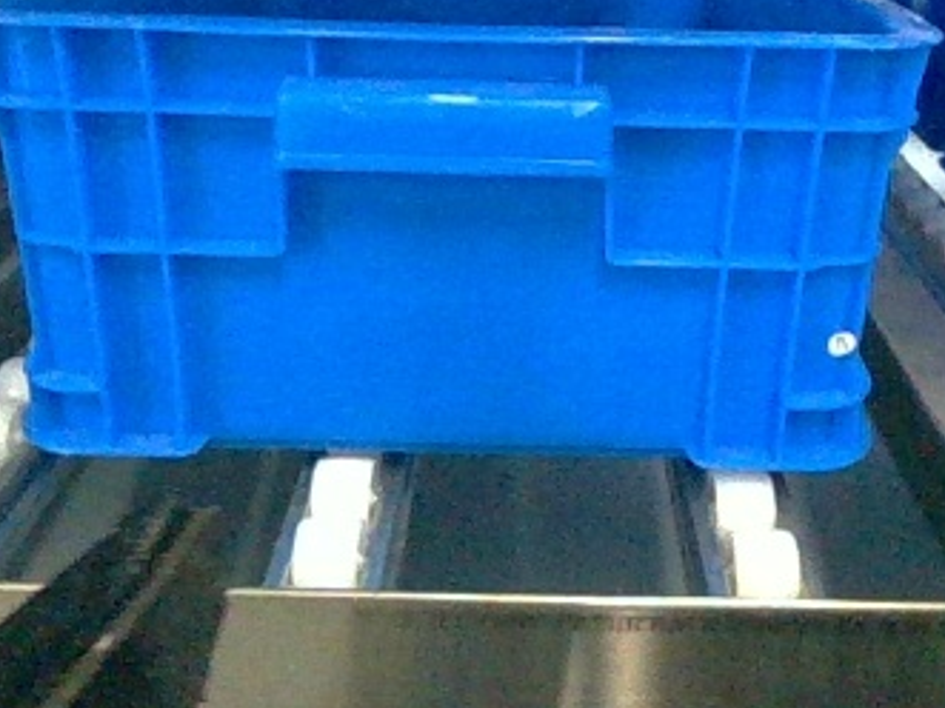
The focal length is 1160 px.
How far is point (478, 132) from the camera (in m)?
0.36
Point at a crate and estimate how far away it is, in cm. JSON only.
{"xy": [386, 172], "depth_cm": 37.9}
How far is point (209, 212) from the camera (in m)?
0.39
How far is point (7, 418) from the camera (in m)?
0.46
